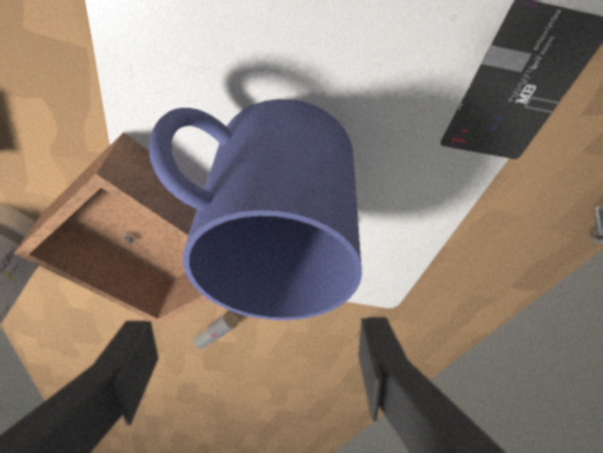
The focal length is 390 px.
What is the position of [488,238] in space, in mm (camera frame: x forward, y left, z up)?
(309, -148, -10)

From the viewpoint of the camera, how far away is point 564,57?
0.671 feet

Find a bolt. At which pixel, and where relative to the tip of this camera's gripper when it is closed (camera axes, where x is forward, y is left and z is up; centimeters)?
(598, 227), offset (16.1, -22.8, 3.4)

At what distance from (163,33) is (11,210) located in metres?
0.21

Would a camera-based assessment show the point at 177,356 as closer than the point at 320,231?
No

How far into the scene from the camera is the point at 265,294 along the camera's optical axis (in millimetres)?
238

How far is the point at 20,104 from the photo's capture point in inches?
9.49

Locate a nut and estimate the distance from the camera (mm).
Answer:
(130,236), 314 mm

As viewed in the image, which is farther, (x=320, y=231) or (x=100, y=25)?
(x=320, y=231)

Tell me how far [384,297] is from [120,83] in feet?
0.92

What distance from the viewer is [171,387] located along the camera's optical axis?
0.57m

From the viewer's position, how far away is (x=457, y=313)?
1.277 ft

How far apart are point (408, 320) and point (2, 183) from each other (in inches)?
14.70

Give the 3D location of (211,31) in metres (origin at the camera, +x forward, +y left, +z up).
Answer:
(0.204, 0.047, 0.102)

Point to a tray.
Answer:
[104,227]

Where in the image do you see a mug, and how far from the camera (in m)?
(269,178), 0.179 m

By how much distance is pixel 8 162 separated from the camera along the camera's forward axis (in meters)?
0.28

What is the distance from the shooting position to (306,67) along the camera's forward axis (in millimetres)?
216

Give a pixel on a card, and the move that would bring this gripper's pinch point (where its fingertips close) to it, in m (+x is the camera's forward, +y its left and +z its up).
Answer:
(523, 78), offset (0.093, -0.135, 0.115)

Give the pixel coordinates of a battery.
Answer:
(216, 329)

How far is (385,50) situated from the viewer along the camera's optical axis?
8.14 inches

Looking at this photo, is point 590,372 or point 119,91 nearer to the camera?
point 119,91

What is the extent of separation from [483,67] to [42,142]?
0.28 metres
